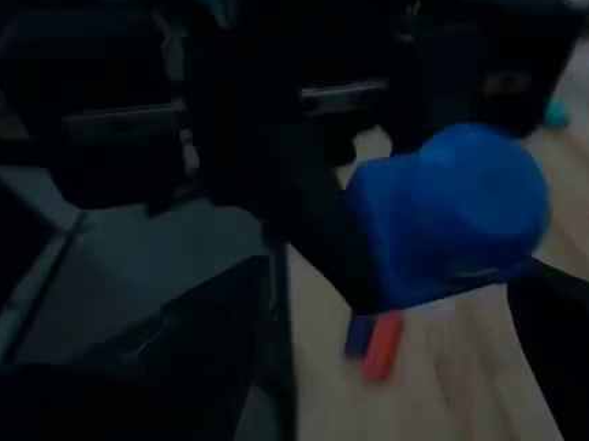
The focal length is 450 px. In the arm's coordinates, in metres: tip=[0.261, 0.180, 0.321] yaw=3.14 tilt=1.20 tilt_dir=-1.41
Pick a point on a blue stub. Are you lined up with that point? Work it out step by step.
Blue stub: pixel (447, 201)
Where the gripper would land if it went straight down: (392, 272)
Offset right in the image ≈ 0.020 m
Offset up in the image ≈ -0.007 m (measured parallel to the ground, though from here the point appears above the landing spot)
Image right, in the arm's axes = (cos(yaw), sin(yaw)) = (cos(3.14), sin(3.14)) = (-1.000, 0.002)
Image up, in the arm's axes = (-sin(yaw), cos(yaw)) = (-0.002, -1.000)
Move = offset right × image right + offset up × image up = 0.020 × (-1.000, 0.002) + (-0.007) × (-0.002, -1.000) = (-0.020, 0.007) m
New position = tip + move = (0.261, 0.180) + (-0.020, 0.007) = (0.241, 0.187) m
Length of the move = √((-0.020)² + 0.007²) = 0.021 m
Lined up (within 0.02 m)? 0.021 ≥ 0.02, so no
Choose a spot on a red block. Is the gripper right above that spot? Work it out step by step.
Red block: pixel (380, 357)
Where the gripper would land if it went straight down: (392, 272)
Offset right in the image ≈ -0.118 m
Offset up in the image ≈ 0.151 m (measured parallel to the ground, though from here the point appears below the landing spot)
Image right, in the arm's axes = (cos(yaw), sin(yaw)) = (cos(3.14), sin(3.14)) = (-1.000, 0.002)
Image up, in the arm's axes = (-sin(yaw), cos(yaw)) = (-0.002, -1.000)
Move = offset right × image right + offset up × image up = -0.118 × (-1.000, 0.002) + 0.151 × (-0.002, -1.000) = (0.118, -0.151) m
New position = tip + move = (0.261, 0.180) + (0.118, -0.151) = (0.379, 0.029) m
Length of the move = √(0.118² + (-0.151)²) = 0.192 m
Lined up (within 0.02 m)? 0.192 ≥ 0.02, so no
